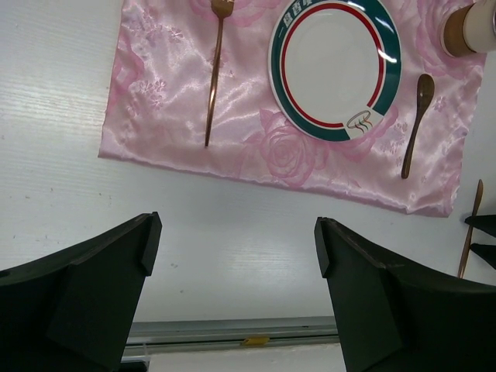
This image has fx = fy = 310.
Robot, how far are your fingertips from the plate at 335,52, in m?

Distance is 0.352 m.

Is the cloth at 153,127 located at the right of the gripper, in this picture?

No

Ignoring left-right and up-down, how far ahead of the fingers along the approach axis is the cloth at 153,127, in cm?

Something like 20.2 cm.

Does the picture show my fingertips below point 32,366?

No.

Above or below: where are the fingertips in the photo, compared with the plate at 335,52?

The fingertips appear below the plate at 335,52 in the photo.

